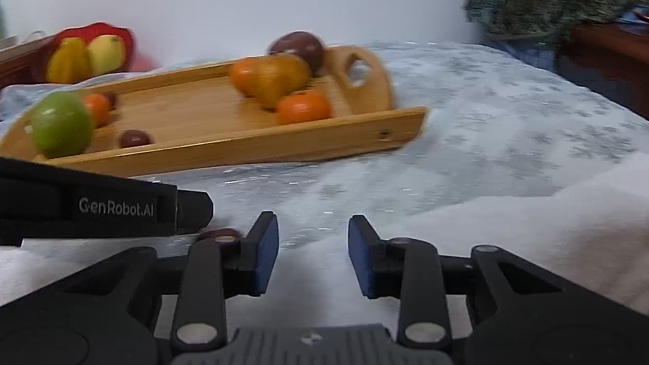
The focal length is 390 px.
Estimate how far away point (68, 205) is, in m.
0.088
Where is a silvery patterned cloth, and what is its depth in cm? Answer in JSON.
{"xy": [508, 127], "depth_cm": 27.4}
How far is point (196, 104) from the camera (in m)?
0.377
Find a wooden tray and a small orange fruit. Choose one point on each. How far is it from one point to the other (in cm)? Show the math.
Wooden tray: at (199, 122), depth ≈ 32.8 cm
Small orange fruit: at (304, 106), depth ≈ 26.2 cm
Offset across the image ≈ 9.3 cm
Depth offset = 32.8 - 26.2 = 6.6 cm
Straight-line distance = √(offset across the image² + depth offset²) = √(9.3² + 6.6²) = 11.4 cm
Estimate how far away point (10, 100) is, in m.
0.479
